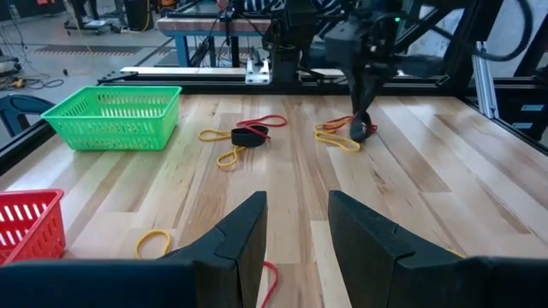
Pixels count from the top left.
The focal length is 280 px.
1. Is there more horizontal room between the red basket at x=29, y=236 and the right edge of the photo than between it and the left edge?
yes
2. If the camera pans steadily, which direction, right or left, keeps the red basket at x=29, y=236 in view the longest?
left
